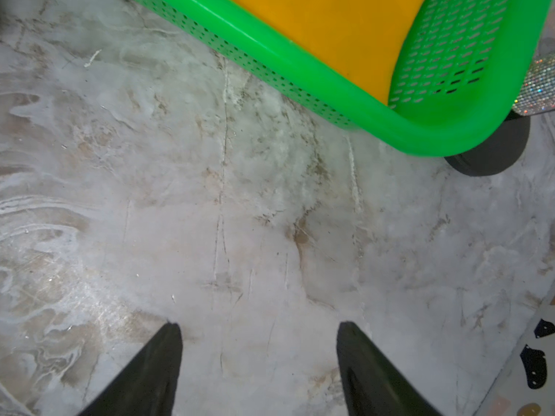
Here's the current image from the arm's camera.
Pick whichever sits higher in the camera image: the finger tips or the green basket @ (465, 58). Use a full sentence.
The green basket @ (465, 58) is higher in the camera image.

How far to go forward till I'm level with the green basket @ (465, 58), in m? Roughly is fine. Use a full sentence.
For the fingertips to be even with the green basket @ (465, 58), the arm must advance 0.14 m.

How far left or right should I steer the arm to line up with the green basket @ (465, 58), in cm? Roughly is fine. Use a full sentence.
Laterally, the green basket @ (465, 58) lies away from the gripper tips by 15 cm right.

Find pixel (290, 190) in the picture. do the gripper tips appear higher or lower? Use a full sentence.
The gripper tips are lower in the picture.

